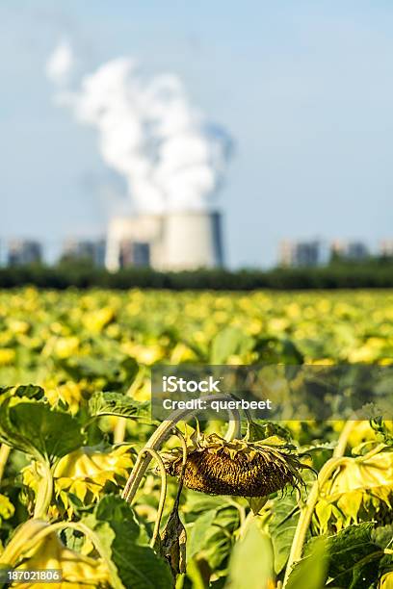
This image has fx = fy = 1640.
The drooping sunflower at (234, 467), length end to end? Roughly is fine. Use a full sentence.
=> Along its longest axis, the drooping sunflower at (234, 467) measures 0.2 m.
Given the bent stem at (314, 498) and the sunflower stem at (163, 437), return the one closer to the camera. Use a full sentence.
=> Between the bent stem at (314, 498) and the sunflower stem at (163, 437), the lens is nearest to the sunflower stem.
